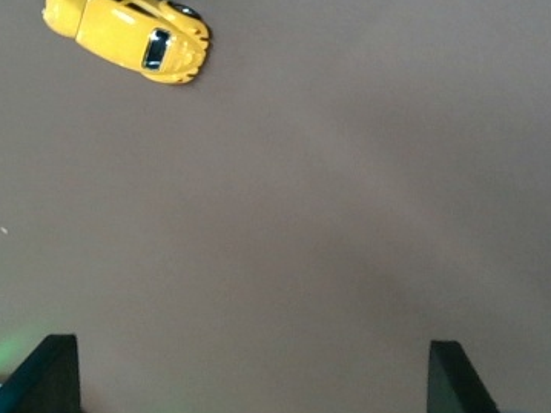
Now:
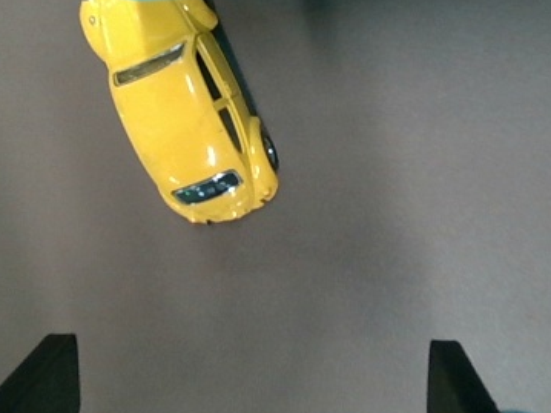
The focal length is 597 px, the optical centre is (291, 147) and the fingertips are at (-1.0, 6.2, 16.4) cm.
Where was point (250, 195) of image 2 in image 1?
[188, 40]
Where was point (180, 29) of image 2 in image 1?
out of view
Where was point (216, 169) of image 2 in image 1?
[148, 34]
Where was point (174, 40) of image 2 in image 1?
out of view
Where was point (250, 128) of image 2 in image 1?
[159, 4]
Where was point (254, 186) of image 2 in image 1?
[182, 31]
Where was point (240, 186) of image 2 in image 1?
[172, 36]
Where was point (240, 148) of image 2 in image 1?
[153, 15]
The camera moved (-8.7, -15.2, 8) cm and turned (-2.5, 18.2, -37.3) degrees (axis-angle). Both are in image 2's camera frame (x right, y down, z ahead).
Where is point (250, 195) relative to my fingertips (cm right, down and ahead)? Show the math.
Same point in image 1: (188, 40)
Lens distortion: small
Corrected for the turn = (188, 40) rotated by (2.5, -18.2, 37.3) degrees = (95, -105)
Disparity in y = -105 - 195 = -300 px
Pixels from centre = -105 - 147 = -252 px
Depth = (focal length · move down - pixels from centre · move ahead) / disparity = (597 · (-15.2) - (-252) · 8) / (-300) = (-9074.4 - (-2016)) / (-300) = -7058.4 / (-300) = 23.5 cm
Right of the camera = (x - centre x) · depth / focal length = (250 - 291) · 23.5 / 597 = -1.6 cm
Down from the camera = (y - centre y) · depth / focal length = (195 - 147) · 23.5 / 597 = 1.9 cm
From the fingertips = (right, down, depth) - fingertips = (-1.6, 1.9, 23.5) - (-1.0, 6.2, 16.4) = (-0.6, -4.3, 7.1) cm
If I closed now, would that point be between the fingertips? no
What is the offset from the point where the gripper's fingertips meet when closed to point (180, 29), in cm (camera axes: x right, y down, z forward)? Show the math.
Same point in image 1: out of view, so can't triangulate
Estimated depth ≈ 21.6 cm
Right of the camera = (x - centre x) · depth / focal length = (180 - 291) · 21.6 / 597 = -4.0 cm
Down from the camera = (y - centre y) · depth / focal length = (29 - 147) · 21.6 / 597 = -4.3 cm
From the fingertips = (right, down, depth) - fingertips = (-4.0, -4.3, 21.6) - (-1.0, 6.2, 16.4) = (-3.0, -10.5, 5.2) cm
If I closed now, would that point be between the fingertips? no
